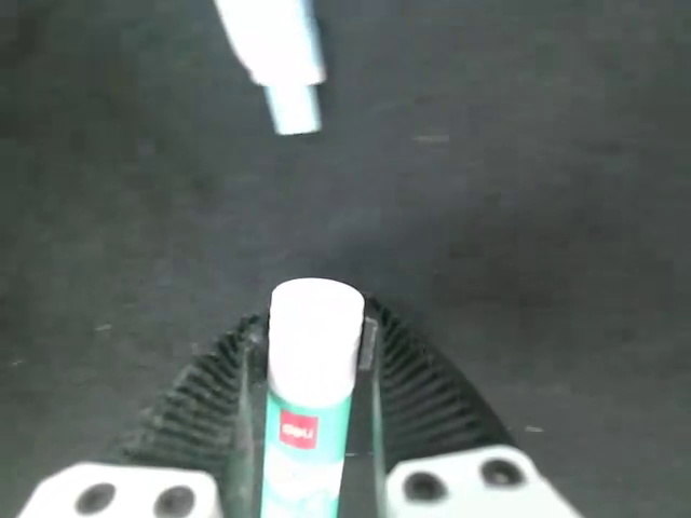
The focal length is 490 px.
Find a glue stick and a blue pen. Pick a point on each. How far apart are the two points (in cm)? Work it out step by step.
Glue stick: at (311, 433), depth ~ 12.0 cm
Blue pen: at (282, 65), depth ~ 10.5 cm
Offset in the image plane ~ 8.5 cm
Depth offset = 12.0 - 10.5 = 1.5 cm
Straight-line distance = sqrt(offset in the image plane**2 + depth offset**2) = sqrt(8.5**2 + 1.5**2) = 8.6 cm
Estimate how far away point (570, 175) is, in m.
0.12
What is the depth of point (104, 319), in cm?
14.2
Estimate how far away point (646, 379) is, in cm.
14.3
